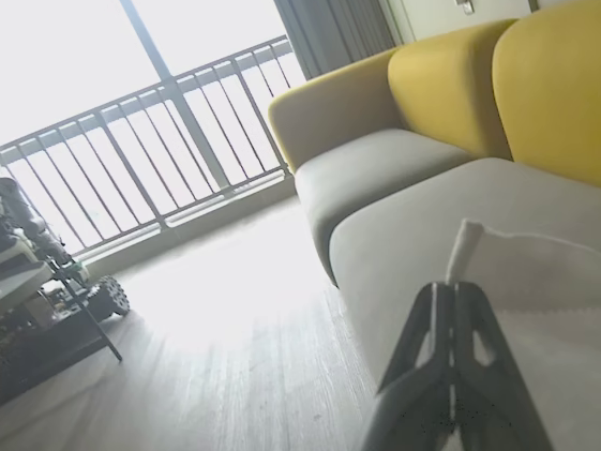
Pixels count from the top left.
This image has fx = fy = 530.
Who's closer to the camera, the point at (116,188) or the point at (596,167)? The point at (596,167) is nearer the lens.
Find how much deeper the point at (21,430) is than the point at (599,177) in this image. 1.09 metres.
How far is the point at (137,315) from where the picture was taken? 2.83 metres, roughly.
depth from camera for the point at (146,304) 2.94 metres or so.
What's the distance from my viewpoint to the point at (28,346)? It's about 2.69 metres away.
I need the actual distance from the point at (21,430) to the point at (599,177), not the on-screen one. 2.14 metres
